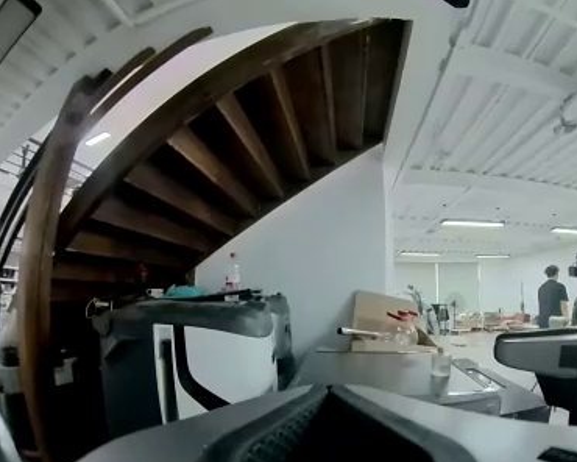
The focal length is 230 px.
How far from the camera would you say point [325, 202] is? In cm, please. It's 208.4 centimetres away.
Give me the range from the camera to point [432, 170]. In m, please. About 2.544 metres.
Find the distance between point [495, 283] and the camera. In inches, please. Close to 137.5 inches.
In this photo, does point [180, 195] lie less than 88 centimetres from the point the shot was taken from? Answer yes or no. No.
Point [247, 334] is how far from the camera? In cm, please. Roughly 75.0 centimetres.
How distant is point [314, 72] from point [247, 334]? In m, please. About 1.289 metres, straight-line.
